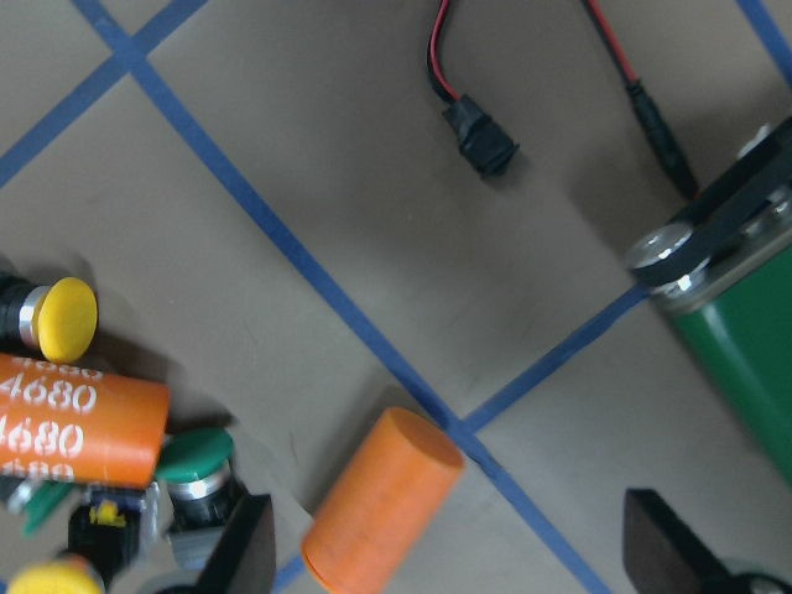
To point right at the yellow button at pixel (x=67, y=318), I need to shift 16.0 cm left and 3.8 cm up.
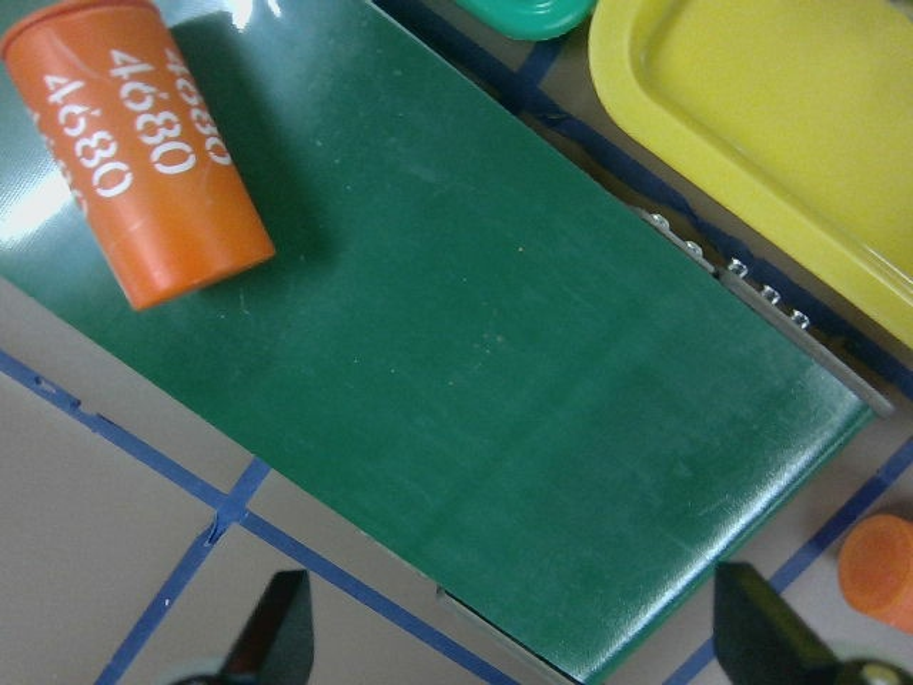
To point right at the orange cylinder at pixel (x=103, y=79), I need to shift 11.1 cm left and 12.7 cm up.
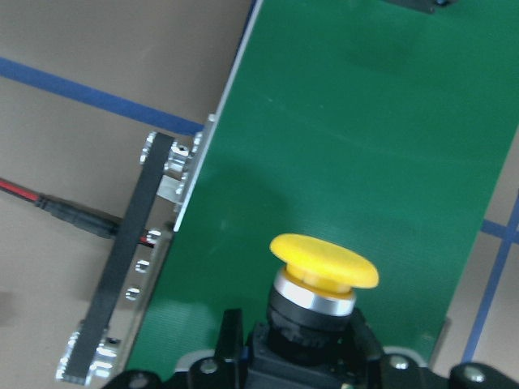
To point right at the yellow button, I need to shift 0.8 cm right and 3.8 cm up.
